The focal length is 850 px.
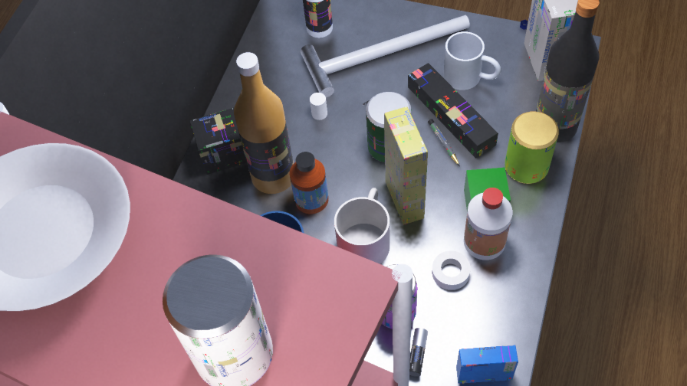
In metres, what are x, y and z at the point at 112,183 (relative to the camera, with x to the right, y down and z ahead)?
(-0.215, -0.009, 0.792)

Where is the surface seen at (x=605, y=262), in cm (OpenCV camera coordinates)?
(66.4, 17.6, 215.9)

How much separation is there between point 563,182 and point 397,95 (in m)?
0.316

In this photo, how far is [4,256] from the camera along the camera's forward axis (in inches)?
30.34

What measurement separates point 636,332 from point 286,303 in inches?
60.71

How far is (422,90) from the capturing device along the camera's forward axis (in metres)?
1.499

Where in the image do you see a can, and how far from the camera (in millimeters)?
[530,147], 1337 millimeters

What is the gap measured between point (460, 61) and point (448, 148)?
0.506ft

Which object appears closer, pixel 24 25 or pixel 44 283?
pixel 44 283

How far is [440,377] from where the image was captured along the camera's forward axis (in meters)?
1.260

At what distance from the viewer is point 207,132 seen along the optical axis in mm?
1426

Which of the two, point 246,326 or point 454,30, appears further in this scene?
point 454,30

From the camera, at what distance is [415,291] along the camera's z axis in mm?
1238

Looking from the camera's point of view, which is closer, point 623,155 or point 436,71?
point 436,71

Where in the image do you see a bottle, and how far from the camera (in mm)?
[488,224], 1271 mm

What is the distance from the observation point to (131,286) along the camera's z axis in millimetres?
753

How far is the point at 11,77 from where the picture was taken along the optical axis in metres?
1.018

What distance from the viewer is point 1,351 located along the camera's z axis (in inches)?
28.61

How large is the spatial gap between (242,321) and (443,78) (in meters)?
0.982

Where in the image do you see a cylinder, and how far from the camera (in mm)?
[318, 106], 1485 mm
